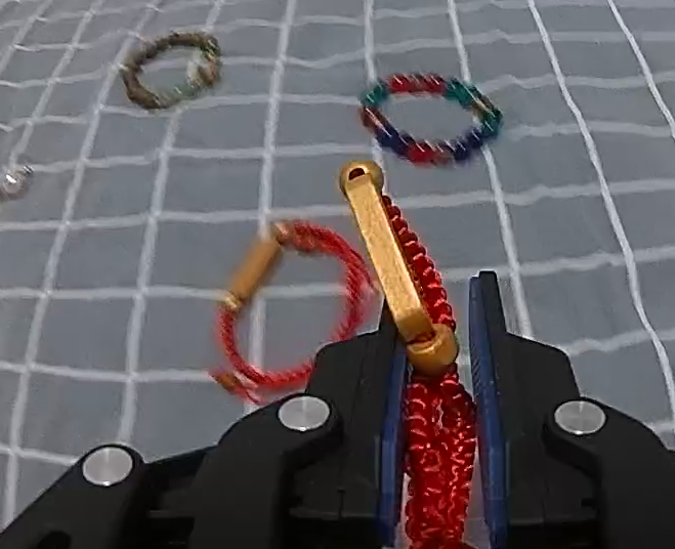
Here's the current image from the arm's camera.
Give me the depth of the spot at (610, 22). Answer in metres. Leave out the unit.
0.316
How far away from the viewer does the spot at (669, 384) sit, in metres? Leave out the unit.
0.200
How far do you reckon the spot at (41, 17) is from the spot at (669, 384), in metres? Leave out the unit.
0.442
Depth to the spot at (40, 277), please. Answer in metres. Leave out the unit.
0.265
